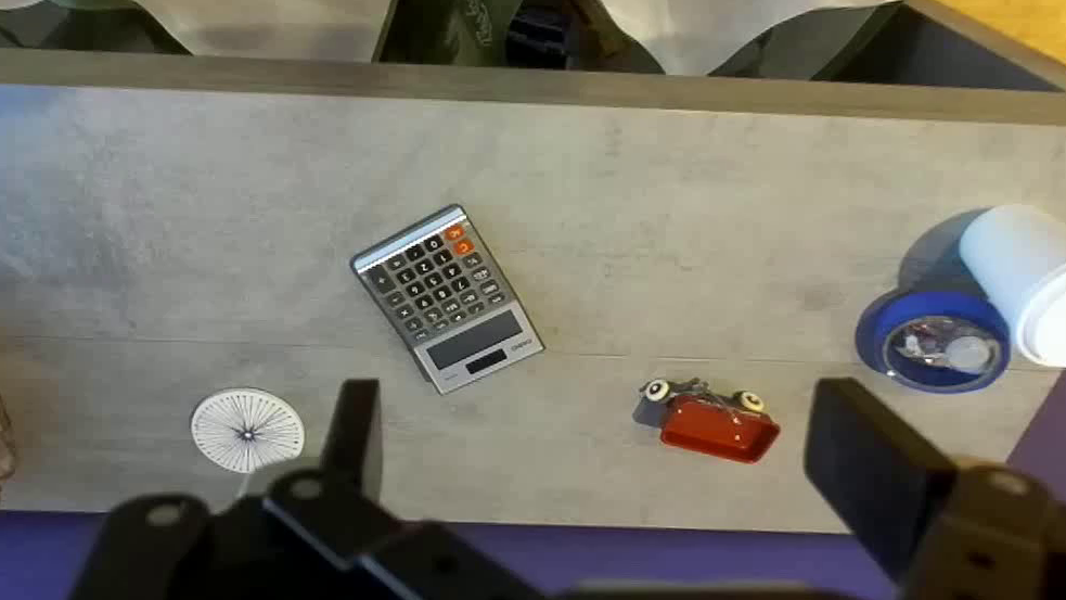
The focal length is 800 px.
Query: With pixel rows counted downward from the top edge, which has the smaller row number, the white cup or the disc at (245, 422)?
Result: the white cup
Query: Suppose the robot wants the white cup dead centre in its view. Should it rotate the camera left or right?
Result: right
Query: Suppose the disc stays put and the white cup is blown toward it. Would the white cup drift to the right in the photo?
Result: no
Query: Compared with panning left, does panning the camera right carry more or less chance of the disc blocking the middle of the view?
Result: less
